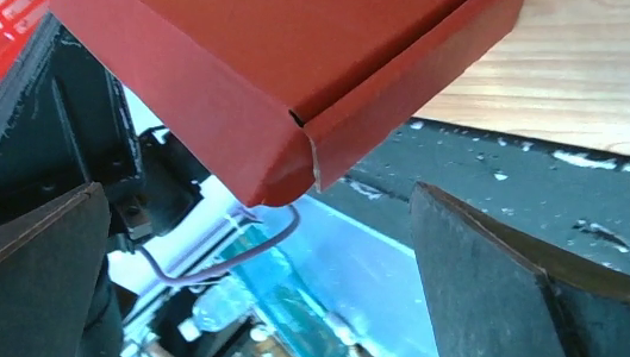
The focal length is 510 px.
how far away is the box at pixel (273, 5) from point (460, 8)
(Unit: cm) 4.9
How far do you reckon point (217, 161) is from point (543, 37)? (Unit: cm) 10.1
Not the pixel distance, the real one: how far is point (563, 29) from point (168, 148)? (Unit: cm) 38.6
Can you tell me whether point (168, 148) or point (228, 19) is closer to the camera? point (228, 19)
How much more depth does point (460, 8) have than point (444, 268)? (Unit: cm) 4.6
Distance, point (444, 268) to point (228, 19)? (Unit: cm) 8.7
Can you tell me which is farther away, point (217, 161) or point (543, 37)? point (543, 37)
What depth would a depth sensor at the camera report for the box at pixel (273, 5)? (Unit: cm) 13.7
